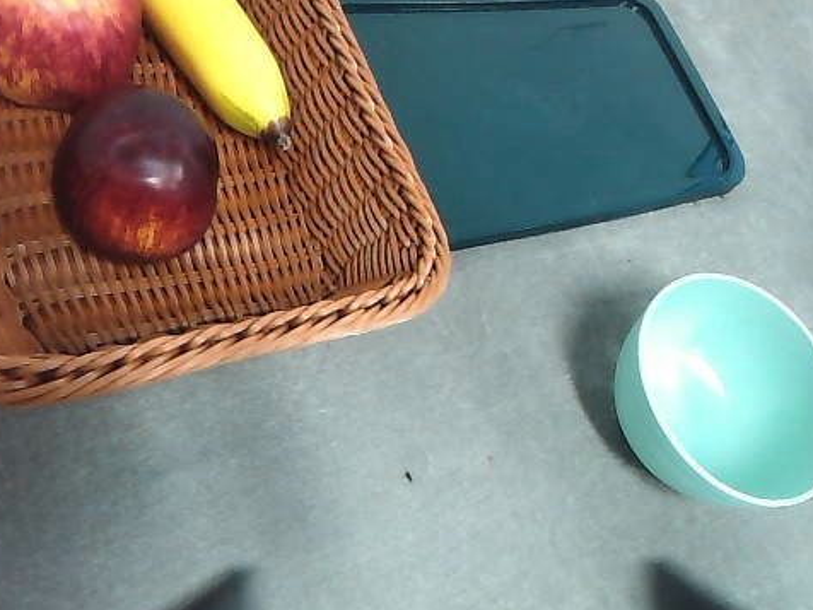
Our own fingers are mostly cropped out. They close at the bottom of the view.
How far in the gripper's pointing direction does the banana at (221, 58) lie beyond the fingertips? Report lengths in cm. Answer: Close to 26.0 cm.
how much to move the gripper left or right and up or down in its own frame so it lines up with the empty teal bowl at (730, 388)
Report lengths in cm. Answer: Shift 15.6 cm to the right and 7.8 cm down.
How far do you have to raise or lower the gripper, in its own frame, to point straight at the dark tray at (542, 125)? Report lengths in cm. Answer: The up/down offset of the dark tray at (542, 125) from the tool axis, in gripper coordinates, is 6.1 cm up.
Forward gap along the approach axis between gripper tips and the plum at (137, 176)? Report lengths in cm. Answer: Something like 18.6 cm.
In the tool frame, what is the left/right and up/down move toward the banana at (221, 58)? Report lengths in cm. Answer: The alignment correction needed for the banana at (221, 58) in the end effector's frame is 10.0 cm to the left and 9.0 cm up.
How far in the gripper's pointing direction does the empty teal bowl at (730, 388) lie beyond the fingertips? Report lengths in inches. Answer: 12.1 in more.
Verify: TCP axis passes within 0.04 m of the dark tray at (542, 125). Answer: No
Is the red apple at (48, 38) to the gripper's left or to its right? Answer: Left, no doubt.
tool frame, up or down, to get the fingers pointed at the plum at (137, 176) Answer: For pointing at the plum at (137, 176), the required vertical shift in gripper coordinates is up.
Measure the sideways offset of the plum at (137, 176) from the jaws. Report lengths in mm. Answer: That's 114 mm to the left.
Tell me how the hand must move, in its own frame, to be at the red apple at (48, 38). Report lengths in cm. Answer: In the end effector's own frame, reaching the red apple at (48, 38) takes a move of 15.1 cm to the left, 9.5 cm up and 21.3 cm forward.
